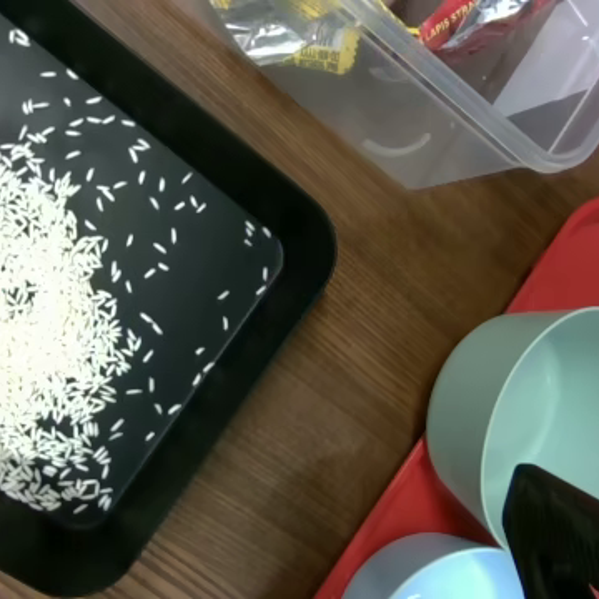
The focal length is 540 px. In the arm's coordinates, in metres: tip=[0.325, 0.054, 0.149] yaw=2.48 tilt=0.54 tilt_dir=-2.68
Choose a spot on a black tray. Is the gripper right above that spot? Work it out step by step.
Black tray: at (69, 556)
Where the gripper would land: (159, 382)
Offset right in the image ≈ -0.039 m
Offset up in the image ≈ -0.069 m
Image right, in the arm's axes = (cos(yaw), sin(yaw)) = (cos(2.48), sin(2.48)) = (-0.789, 0.614)
Image up, in the arm's axes = (-sin(yaw), cos(yaw)) = (-0.614, -0.789)
Move = offset right · image right + offset up · image up = -0.039 · (-0.789, 0.614) + (-0.069) · (-0.614, -0.789) = (0.073, 0.030) m
Goal = tip + move = (0.325, 0.054) + (0.073, 0.030) = (0.398, 0.084) m
Length of the move = √(0.073² + 0.030²) = 0.079 m
Lined up (within 0.02 m)? 0.079 ≥ 0.02, so no
